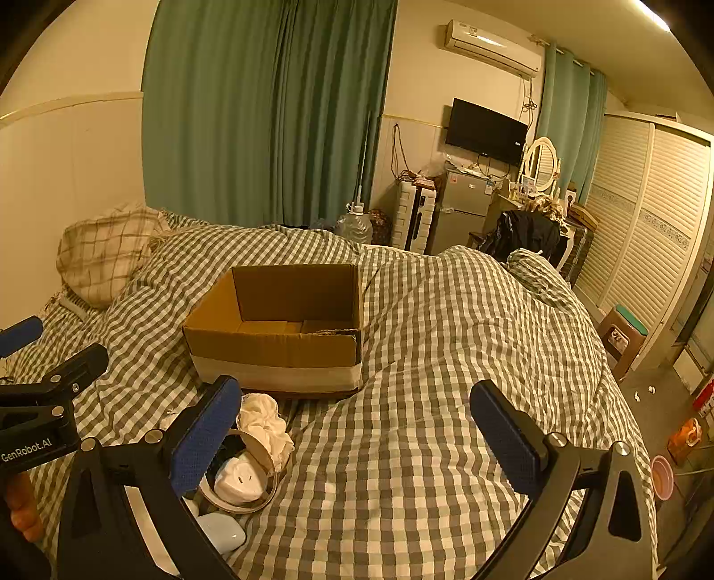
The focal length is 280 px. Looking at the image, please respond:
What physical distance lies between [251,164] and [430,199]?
4.563ft

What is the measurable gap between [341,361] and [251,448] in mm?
140

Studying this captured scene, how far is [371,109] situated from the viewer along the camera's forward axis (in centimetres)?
195.5

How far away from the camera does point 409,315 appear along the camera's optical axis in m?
0.441

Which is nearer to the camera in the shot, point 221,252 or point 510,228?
point 221,252

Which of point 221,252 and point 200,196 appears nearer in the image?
point 221,252

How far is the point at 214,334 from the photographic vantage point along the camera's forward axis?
0.279m

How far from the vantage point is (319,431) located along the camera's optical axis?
27.5 cm

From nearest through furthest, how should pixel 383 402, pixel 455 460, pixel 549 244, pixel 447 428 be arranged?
pixel 455 460 < pixel 447 428 < pixel 383 402 < pixel 549 244

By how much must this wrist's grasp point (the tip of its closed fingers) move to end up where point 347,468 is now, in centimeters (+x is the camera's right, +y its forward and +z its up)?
(-1.0, 7.4, -10.8)

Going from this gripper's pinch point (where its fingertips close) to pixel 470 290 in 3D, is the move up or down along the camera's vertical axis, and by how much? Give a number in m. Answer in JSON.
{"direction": "up", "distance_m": 0.052}

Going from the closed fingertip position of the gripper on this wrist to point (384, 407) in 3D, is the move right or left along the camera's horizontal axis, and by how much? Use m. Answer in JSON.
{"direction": "right", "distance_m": 0.028}

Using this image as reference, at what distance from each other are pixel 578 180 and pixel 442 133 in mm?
1529

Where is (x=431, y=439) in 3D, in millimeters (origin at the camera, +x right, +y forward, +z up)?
(68, 225, -130)

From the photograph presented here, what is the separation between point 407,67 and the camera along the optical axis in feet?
5.501

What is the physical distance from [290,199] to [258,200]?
38.3cm

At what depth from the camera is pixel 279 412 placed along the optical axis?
342 millimetres

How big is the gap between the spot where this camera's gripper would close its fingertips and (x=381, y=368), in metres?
0.252

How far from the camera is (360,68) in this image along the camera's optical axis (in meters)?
1.729

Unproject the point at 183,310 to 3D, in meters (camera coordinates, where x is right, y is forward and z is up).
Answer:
(-0.297, 0.402, -0.018)

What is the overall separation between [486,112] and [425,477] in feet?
8.401

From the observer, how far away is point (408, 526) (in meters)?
0.147

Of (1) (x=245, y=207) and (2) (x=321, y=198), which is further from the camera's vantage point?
(2) (x=321, y=198)

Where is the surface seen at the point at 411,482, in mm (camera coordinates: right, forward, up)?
(44, 183, -147)

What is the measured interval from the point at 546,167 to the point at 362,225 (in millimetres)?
1883

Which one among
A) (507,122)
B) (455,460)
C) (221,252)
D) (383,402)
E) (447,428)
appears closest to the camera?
(455,460)

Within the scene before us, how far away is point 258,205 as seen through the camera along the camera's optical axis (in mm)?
2147
